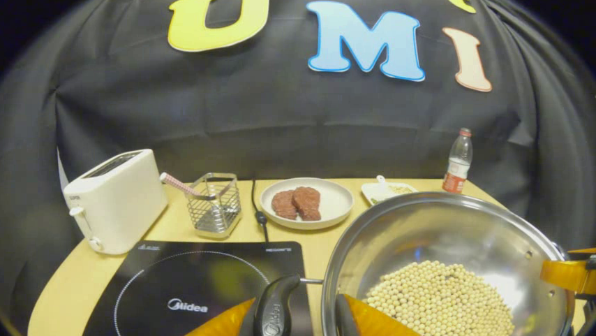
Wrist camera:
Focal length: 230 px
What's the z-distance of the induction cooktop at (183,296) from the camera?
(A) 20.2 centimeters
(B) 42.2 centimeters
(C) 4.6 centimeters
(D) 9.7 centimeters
(A) 20.2 centimeters
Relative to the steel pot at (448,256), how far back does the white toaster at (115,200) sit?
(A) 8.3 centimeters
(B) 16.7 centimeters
(A) 8.3 centimeters
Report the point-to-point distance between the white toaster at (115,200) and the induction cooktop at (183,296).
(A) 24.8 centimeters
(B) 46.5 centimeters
(A) 24.8 centimeters
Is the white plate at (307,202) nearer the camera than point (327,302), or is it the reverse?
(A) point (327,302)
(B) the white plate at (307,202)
(A) point (327,302)
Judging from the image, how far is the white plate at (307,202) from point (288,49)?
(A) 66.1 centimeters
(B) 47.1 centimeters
(B) 47.1 centimeters
